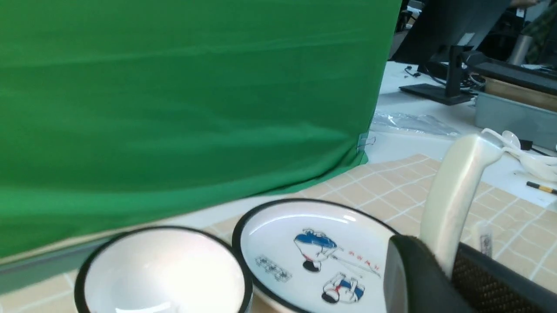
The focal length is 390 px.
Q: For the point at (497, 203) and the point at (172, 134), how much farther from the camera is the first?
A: 7.8 inches.
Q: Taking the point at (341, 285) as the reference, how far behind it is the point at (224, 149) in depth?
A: 3.3 inches.
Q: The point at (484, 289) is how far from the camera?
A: 3.4 inches.
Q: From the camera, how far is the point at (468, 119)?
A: 40.8 inches.
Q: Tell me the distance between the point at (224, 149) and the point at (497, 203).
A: 16.5 inches.
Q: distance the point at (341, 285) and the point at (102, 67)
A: 11.0 inches.
